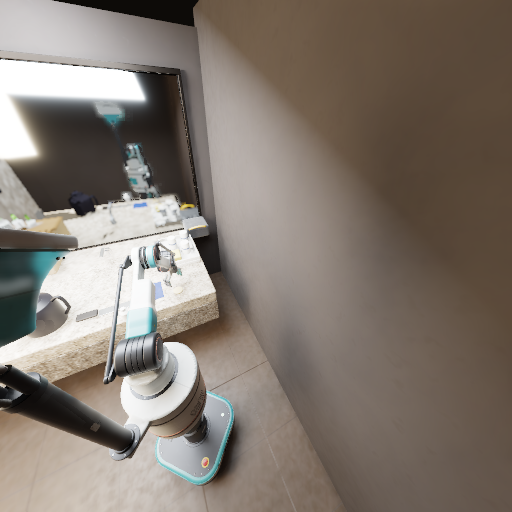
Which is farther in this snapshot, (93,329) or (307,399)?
(307,399)

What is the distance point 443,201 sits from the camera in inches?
17.24

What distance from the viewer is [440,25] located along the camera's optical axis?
1.232 feet

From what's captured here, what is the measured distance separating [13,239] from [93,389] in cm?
223.1

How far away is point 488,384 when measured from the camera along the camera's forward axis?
0.450 metres

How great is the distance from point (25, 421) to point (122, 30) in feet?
9.721

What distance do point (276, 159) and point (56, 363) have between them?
1836 millimetres

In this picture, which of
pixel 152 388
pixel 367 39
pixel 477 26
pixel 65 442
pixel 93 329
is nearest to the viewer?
pixel 477 26

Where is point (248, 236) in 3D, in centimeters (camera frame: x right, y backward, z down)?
(-6.1, -156.8, -15.8)

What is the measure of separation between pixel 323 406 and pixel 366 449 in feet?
0.942

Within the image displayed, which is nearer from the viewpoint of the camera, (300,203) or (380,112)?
(380,112)

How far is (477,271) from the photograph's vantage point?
417 mm

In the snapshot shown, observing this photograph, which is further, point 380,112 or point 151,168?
point 151,168

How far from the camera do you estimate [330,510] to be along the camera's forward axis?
1255 millimetres

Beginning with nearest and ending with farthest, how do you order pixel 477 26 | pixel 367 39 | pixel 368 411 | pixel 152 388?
pixel 477 26 < pixel 367 39 < pixel 152 388 < pixel 368 411

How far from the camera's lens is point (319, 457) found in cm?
142.9

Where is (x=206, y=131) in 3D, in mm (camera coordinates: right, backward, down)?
(-465, -1819, -1170)

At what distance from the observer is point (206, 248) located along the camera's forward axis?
8.485 ft

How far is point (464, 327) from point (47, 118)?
2380 mm

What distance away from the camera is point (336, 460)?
1.206 metres

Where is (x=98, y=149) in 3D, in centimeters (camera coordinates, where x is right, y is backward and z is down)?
(-124.1, -152.6, -83.9)

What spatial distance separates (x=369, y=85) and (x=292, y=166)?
38.5 cm

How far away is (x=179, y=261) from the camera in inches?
66.77
